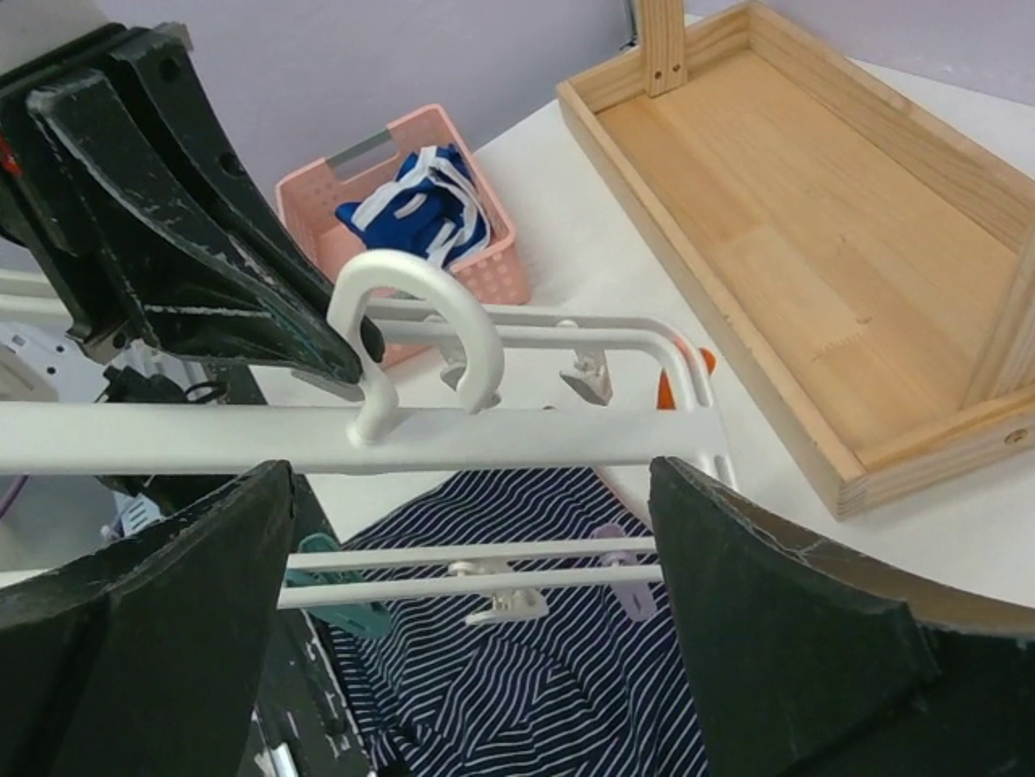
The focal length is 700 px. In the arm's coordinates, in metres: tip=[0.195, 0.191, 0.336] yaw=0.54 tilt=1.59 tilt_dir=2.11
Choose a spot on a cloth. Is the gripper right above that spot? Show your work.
Cloth: at (547, 696)
Where the gripper would land: below the picture
Offset right in the picture ≈ -0.058 m
Offset up in the picture ≈ 0.049 m
Picture right, in the arm's axes = (cos(yaw), sin(yaw)) = (cos(0.54), sin(0.54)) = (0.858, 0.514)
Picture up, in the arm's axes = (-sin(yaw), cos(yaw)) = (-0.514, 0.858)
Move = offset right × picture right + offset up × picture up = -0.058 × (0.858, 0.514) + 0.049 × (-0.514, 0.858) = (-0.075, 0.012) m
Target = tip + move = (0.195, 0.191) + (-0.075, 0.012) = (0.120, 0.203) m
Distance to move = √((-0.075)² + 0.012²) = 0.076 m
Lined up (within 0.02 m)? 0.076 ≥ 0.02, so no
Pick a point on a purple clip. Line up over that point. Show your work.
Purple clip: at (637, 607)
Where the gripper would land: below the picture
Offset right in the picture ≈ 0.005 m
Offset up in the picture ≈ 0.095 m
Picture right, in the arm's axes = (cos(yaw), sin(yaw)) = (cos(0.54), sin(0.54)) = (0.858, 0.514)
Picture up, in the arm's axes = (-sin(yaw), cos(yaw)) = (-0.514, 0.858)
Move = offset right × picture right + offset up × picture up = 0.005 × (0.858, 0.514) + 0.095 × (-0.514, 0.858) = (-0.045, 0.084) m
Target = tip + move = (0.195, 0.191) + (-0.045, 0.084) = (0.150, 0.275) m
Distance to move = √((-0.045)² + 0.084²) = 0.095 m
Lined up already (within 0.02 m)? 0.095 ≥ 0.02, so no
